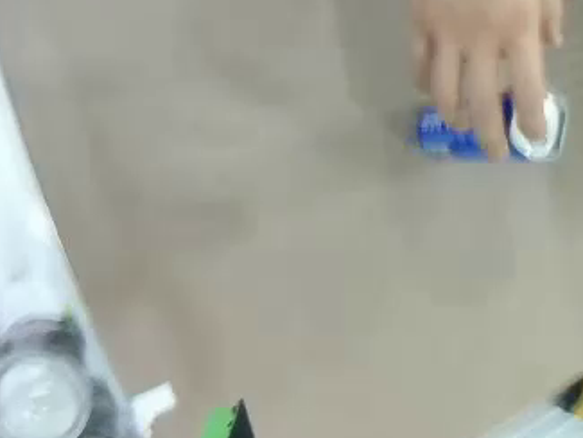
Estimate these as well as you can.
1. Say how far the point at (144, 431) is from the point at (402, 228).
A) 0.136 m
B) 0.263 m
B) 0.263 m
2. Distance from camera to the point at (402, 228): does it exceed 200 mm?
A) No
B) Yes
B) Yes
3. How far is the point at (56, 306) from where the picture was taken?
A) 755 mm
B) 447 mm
B) 447 mm
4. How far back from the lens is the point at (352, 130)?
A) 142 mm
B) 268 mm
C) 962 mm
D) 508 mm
D) 508 mm
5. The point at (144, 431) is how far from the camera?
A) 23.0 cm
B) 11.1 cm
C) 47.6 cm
C) 47.6 cm
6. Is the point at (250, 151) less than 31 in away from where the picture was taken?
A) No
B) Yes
B) Yes
